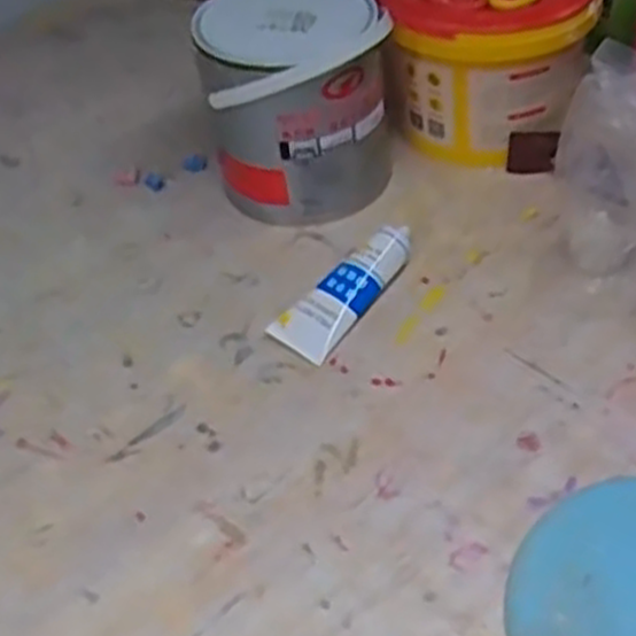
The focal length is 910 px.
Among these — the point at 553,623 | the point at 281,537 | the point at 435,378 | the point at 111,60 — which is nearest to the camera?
the point at 553,623

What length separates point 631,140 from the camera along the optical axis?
2.123ft

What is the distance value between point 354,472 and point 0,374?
11.77 inches

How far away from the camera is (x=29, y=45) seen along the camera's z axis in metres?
1.19

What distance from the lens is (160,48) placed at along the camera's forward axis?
1089 mm

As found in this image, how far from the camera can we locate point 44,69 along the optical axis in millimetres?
1121

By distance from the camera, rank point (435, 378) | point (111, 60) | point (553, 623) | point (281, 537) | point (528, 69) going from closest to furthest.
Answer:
point (553, 623)
point (281, 537)
point (435, 378)
point (528, 69)
point (111, 60)

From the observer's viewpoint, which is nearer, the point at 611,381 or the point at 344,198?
the point at 611,381

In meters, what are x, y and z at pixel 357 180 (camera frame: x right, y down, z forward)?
(0.036, -0.125, 0.826)

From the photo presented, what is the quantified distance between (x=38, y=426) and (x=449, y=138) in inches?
17.52

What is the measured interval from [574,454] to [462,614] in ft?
0.47

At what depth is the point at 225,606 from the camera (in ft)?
1.90

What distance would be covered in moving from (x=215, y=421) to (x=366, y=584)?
7.02 inches

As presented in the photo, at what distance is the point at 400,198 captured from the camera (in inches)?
33.71

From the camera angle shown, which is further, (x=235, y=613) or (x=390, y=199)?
(x=390, y=199)

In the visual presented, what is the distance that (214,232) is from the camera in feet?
2.78

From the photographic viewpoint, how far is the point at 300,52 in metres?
0.73

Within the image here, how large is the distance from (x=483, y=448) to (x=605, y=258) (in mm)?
207

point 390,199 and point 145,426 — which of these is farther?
point 390,199

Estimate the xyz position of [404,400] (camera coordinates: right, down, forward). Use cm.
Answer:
(6.5, 6.2, 68.3)

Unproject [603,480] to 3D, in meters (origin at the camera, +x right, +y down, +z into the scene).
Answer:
(0.192, 0.109, 0.599)

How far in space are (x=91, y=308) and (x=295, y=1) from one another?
316 mm

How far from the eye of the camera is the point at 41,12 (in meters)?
1.26
